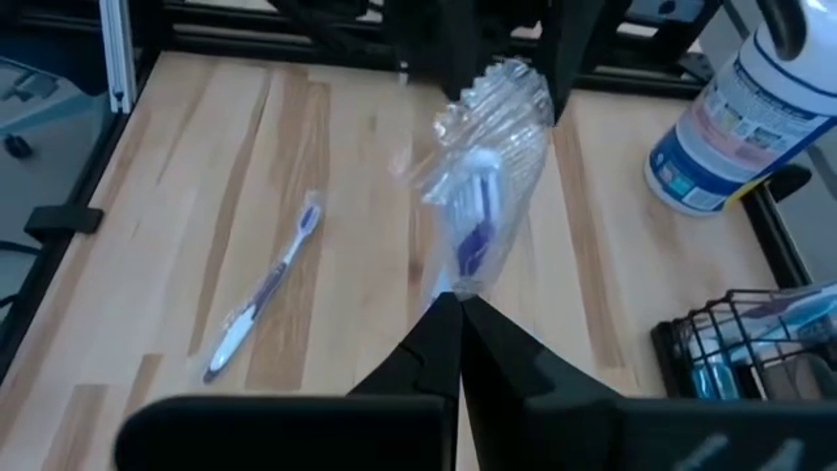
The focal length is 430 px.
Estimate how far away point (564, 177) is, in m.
0.500
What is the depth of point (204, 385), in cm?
34.8
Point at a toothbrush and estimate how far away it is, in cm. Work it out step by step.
Position in the image: (239, 329)
Edges: (208, 383), (317, 202)
Size in the image = sqrt((317 - 208)^2 + (383 - 202)^2) = 211 px
Actual size ≈ 18.7 cm
Distance from the camera = focal length * actual size / size in the image = 430 * 18.7 / 211 = 38.1 cm
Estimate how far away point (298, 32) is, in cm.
55.2
